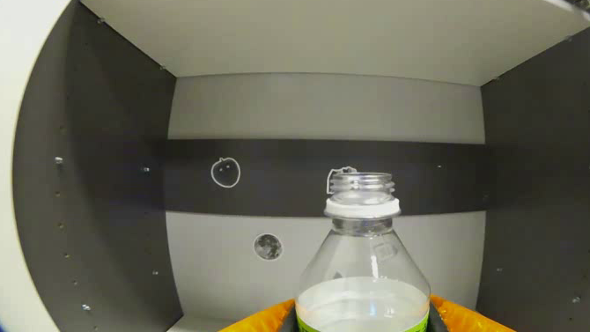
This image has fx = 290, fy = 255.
Question: Camera distance of the point at (471, 11)? Answer in a sentence.
Answer: The point at (471, 11) sits 195 mm from the camera.

Question: 200 mm: is the green-labelled bottle @ (363, 321) farther than that from the camera?
Answer: No.

Question: What's the distance between the shelf @ (336, 9) and the green-labelled bottle @ (363, 321)? Answer in a sentence.
Answer: distance from the shelf @ (336, 9) to the green-labelled bottle @ (363, 321) is roughly 284 mm

